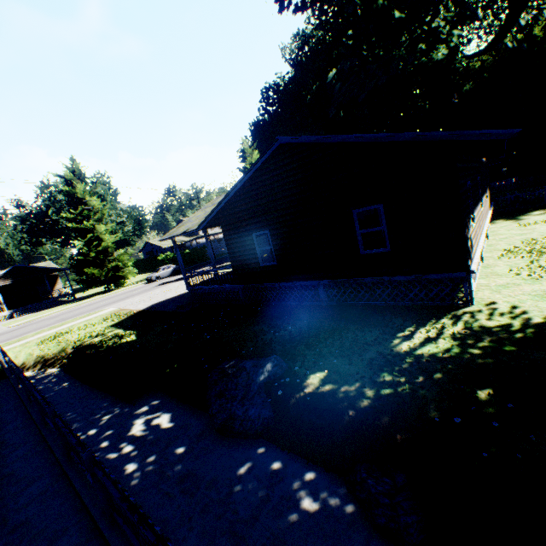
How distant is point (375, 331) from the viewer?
8117mm

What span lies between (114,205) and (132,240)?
7.36m

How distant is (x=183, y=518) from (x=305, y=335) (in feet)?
17.7

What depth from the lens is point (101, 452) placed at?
7359 millimetres

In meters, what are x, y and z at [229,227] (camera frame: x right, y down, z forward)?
(-2.16, -2.29, 13.68)

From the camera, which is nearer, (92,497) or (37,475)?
(92,497)

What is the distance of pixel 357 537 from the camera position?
161 inches

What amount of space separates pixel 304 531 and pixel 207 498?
204 cm

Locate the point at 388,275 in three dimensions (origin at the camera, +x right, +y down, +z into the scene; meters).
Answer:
(4.00, 0.10, 9.44)

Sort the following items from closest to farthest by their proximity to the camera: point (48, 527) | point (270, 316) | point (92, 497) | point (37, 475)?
point (92, 497), point (48, 527), point (37, 475), point (270, 316)

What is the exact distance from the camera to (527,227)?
1595 cm

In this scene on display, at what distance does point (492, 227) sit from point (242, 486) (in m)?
21.3

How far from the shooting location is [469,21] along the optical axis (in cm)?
990

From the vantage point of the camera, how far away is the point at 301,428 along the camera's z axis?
5820mm

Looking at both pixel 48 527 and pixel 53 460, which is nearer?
pixel 48 527

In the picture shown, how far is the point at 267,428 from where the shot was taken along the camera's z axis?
629 centimetres

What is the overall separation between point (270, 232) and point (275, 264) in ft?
4.91

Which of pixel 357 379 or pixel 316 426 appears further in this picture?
pixel 357 379

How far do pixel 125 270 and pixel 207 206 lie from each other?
87.9 ft

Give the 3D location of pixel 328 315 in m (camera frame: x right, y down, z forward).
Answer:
(2.10, 1.59, 10.26)

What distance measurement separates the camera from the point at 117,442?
761 centimetres

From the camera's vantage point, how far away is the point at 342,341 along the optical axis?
26.2 ft

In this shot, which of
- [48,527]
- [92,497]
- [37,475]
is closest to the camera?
[92,497]
